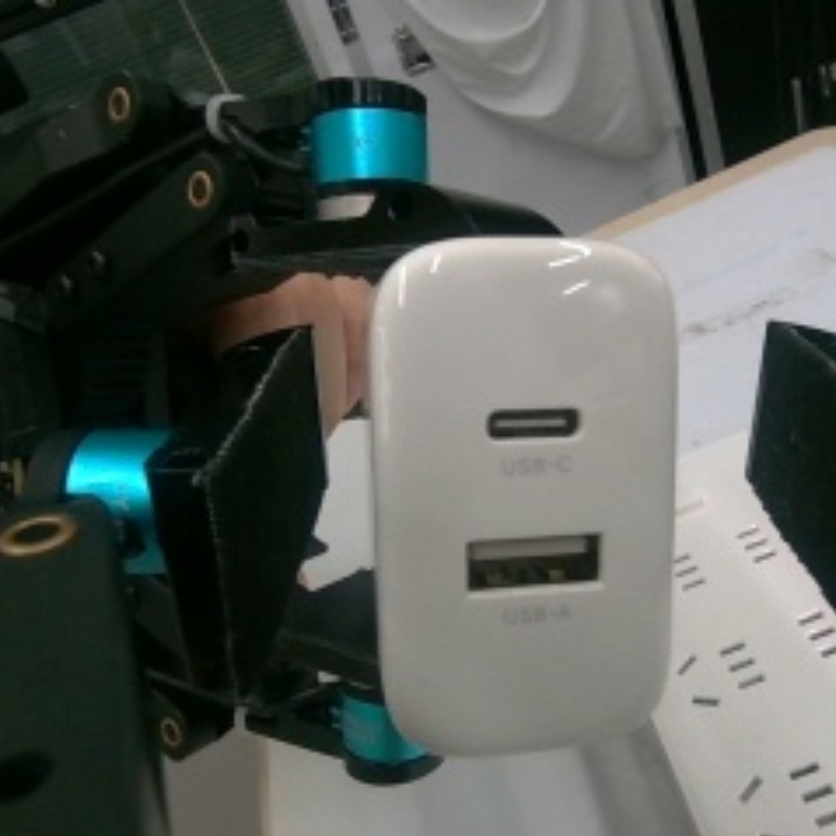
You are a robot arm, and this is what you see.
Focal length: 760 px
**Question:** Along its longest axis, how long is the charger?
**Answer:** 4.5 centimeters

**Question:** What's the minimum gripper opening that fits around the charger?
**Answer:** 2.6 centimeters

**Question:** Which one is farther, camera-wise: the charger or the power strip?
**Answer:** the power strip

